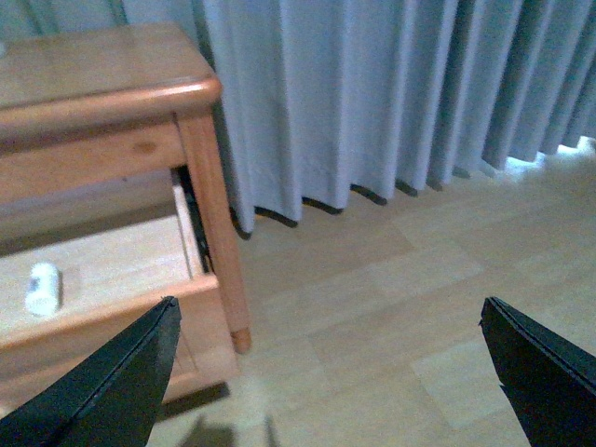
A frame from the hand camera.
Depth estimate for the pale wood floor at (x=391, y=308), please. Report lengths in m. It's roughly 0.775 meters from the lens.
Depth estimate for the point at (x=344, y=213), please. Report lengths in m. It's roughly 1.032 meters from the lens.
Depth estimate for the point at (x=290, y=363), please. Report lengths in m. It's roughly 0.686 meters from the lens.
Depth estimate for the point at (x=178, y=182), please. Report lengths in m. It's roughly 0.451 meters from the lens.
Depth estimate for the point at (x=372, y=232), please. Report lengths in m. It's roughly 0.965 meters from the lens.
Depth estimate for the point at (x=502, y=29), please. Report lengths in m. It's roughly 0.849 meters from the lens.
